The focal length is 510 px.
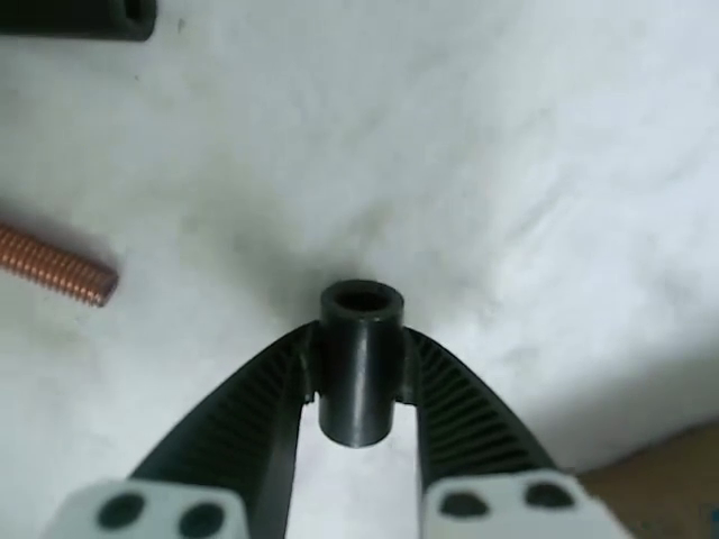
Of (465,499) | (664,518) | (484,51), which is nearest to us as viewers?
(465,499)

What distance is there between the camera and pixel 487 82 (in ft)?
0.32

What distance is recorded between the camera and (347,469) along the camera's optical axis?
138 millimetres

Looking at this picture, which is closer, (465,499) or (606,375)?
(465,499)

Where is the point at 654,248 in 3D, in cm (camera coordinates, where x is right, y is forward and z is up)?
(6.1, 10.9, 0.5)

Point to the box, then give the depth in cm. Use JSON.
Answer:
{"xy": [673, 473], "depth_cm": 12.4}

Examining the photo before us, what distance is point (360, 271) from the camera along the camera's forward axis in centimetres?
11.5

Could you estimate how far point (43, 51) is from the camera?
0.10 meters

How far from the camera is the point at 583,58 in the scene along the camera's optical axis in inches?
3.76

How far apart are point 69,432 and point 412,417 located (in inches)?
3.61

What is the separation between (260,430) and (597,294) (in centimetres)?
7.8

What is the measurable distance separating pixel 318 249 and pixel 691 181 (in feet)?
0.26

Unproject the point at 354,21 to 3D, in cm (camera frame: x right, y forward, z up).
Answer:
(-0.3, 9.5, 4.6)

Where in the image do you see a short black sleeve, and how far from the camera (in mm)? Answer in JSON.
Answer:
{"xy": [360, 371], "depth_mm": 111}

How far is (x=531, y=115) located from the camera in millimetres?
100

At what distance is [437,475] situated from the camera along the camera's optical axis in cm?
8.2

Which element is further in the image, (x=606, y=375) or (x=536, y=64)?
(x=606, y=375)

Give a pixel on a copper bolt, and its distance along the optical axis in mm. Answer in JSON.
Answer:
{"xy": [61, 270], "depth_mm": 110}

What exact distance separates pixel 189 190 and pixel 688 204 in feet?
0.34

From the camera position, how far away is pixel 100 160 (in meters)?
0.11
